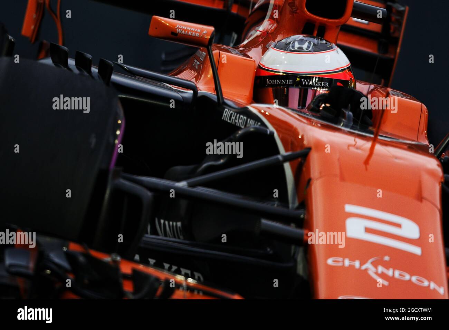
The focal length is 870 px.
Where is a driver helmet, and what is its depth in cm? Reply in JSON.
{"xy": [301, 71], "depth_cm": 230.1}
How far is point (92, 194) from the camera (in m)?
1.521
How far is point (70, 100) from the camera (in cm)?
154.9
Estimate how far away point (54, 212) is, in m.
1.502
